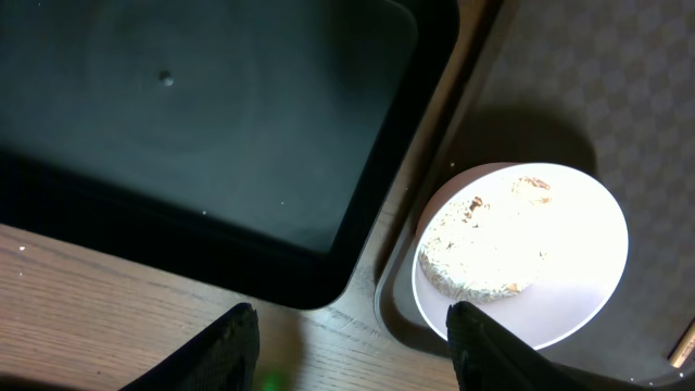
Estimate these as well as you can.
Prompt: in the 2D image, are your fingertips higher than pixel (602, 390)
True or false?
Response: True.

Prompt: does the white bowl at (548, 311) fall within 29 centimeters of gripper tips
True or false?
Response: True.

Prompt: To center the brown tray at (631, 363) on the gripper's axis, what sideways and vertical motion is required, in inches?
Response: Move 9.0 inches to the right and 6.8 inches down.

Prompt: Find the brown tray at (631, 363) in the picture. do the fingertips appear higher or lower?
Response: In the picture, the fingertips appear higher than the brown tray at (631, 363).

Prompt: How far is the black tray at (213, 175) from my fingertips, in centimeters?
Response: Distance is 15.6 centimeters.

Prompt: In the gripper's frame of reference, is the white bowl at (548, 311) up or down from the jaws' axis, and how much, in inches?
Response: Go 3.3 inches down.

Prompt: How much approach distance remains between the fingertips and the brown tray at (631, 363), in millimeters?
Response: About 124 millimeters.

